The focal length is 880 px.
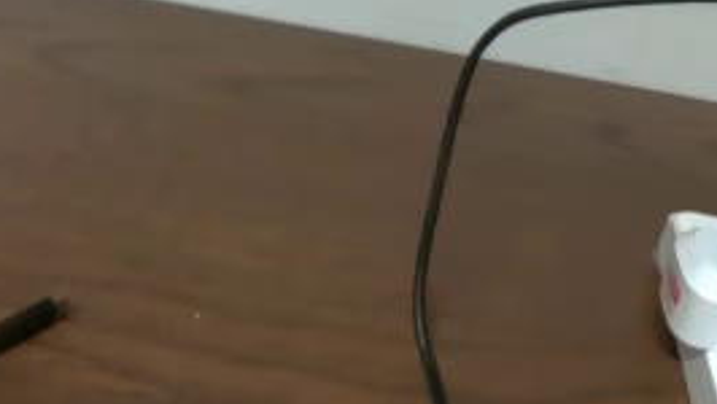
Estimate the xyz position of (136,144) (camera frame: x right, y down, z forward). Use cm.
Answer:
(-11.0, -3.0, 47.8)

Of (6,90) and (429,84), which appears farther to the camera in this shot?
(429,84)

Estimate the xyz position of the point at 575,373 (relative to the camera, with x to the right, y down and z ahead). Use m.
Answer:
(0.090, 0.072, 0.355)

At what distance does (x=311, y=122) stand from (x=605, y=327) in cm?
21.7

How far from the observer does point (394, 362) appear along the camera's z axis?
353mm

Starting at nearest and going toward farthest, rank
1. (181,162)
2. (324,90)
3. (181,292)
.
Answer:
(181,292)
(181,162)
(324,90)

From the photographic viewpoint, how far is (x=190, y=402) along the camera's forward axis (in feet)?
1.084

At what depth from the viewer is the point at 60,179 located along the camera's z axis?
44.5 cm

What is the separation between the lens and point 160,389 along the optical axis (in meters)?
0.335

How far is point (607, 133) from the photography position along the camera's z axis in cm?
54.1

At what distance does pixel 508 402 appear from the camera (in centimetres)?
33.9

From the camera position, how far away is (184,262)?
0.398m

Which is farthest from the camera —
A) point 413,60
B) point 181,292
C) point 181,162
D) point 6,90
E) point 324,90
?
point 413,60

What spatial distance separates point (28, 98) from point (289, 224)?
17.6 cm

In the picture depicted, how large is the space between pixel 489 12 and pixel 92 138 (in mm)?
264

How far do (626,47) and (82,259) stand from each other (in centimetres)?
38.0

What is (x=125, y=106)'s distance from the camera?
511 mm

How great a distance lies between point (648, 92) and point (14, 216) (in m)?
0.406

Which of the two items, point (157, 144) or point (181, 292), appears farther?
point (157, 144)

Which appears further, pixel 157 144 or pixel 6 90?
pixel 6 90

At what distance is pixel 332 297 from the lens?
0.385 meters

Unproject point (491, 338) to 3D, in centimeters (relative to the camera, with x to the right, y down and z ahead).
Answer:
(5.8, 5.8, 37.1)

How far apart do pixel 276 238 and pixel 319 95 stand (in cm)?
15.0
